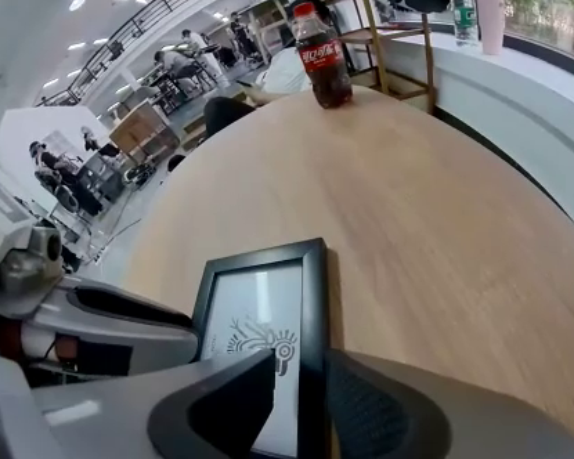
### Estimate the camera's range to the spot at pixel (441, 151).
About 169 millimeters

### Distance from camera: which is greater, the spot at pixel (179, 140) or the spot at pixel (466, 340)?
The spot at pixel (179, 140)

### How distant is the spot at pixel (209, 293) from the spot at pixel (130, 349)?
About 82 millimeters

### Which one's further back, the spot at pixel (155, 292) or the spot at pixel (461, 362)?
The spot at pixel (155, 292)

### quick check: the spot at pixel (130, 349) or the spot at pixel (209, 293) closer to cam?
The spot at pixel (130, 349)

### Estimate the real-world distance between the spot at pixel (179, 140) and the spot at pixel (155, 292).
About 3172 millimeters

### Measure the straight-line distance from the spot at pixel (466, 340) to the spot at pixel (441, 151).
About 172 millimeters

